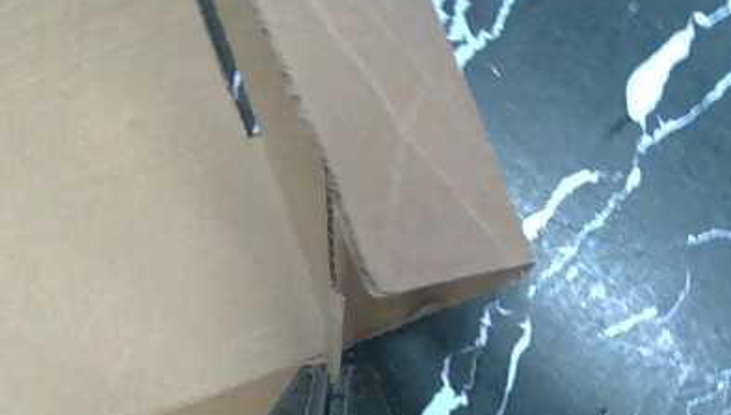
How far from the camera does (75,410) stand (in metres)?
0.215

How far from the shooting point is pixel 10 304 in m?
0.221

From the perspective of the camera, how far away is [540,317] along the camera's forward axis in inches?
7.94

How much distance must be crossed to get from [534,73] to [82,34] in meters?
0.123

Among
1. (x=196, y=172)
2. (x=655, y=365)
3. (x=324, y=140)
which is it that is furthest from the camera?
(x=196, y=172)

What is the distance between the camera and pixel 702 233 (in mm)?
199

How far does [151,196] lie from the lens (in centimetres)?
21.8

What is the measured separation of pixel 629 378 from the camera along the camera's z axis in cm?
19.7

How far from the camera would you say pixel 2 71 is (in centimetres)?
22.9

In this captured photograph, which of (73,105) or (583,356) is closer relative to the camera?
(583,356)

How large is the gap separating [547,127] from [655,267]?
4.4cm

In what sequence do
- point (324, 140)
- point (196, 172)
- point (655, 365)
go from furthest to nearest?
point (196, 172)
point (655, 365)
point (324, 140)

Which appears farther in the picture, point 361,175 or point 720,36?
point 720,36

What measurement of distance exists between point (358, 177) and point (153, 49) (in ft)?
0.378

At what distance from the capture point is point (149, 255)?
0.711 feet

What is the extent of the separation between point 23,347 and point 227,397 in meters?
0.060

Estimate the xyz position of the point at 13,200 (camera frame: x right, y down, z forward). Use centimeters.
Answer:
(-9.7, -0.2, 22.4)

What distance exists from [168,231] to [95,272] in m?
0.023

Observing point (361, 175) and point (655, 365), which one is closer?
point (361, 175)

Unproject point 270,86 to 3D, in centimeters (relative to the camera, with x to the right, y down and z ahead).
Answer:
(-2.5, -3.1, 21.7)

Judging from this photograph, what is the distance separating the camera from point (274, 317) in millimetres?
210

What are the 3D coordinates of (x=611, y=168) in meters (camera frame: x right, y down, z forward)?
(0.062, -0.010, 0.204)

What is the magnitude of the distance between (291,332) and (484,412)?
0.177 feet
